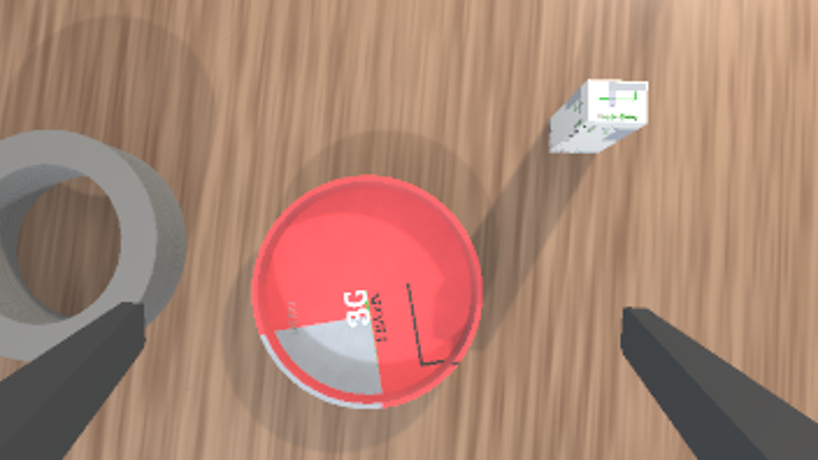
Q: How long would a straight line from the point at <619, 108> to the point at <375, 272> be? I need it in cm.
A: 15.0 cm
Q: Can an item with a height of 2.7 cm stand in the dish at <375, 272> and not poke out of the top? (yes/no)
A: No
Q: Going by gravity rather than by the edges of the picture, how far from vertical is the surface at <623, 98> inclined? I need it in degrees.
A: 90 degrees
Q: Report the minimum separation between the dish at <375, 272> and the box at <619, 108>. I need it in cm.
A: 6.3 cm
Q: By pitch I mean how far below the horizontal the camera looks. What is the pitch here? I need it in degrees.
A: 87 degrees
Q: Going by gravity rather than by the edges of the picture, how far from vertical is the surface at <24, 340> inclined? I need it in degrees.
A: 90 degrees
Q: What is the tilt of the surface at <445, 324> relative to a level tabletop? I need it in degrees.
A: 0 degrees
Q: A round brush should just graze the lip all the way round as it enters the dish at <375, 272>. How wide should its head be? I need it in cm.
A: 11.1 cm
